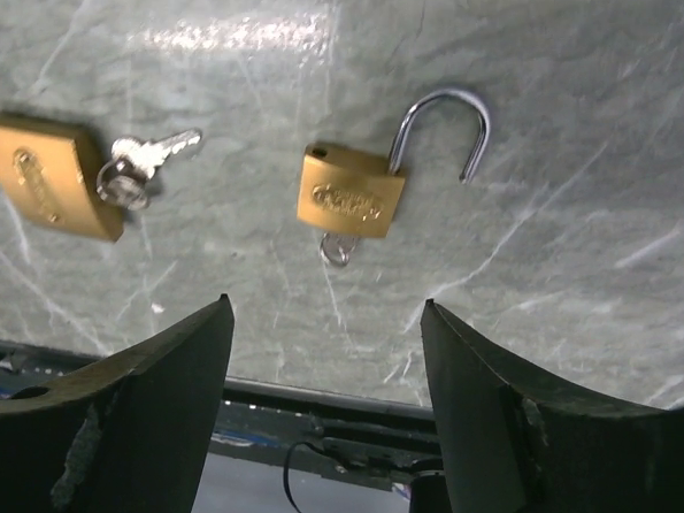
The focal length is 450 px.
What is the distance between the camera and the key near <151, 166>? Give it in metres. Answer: ~0.188 m.
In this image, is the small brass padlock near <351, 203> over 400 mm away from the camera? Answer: No.
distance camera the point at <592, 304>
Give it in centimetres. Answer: ~19.3 cm.
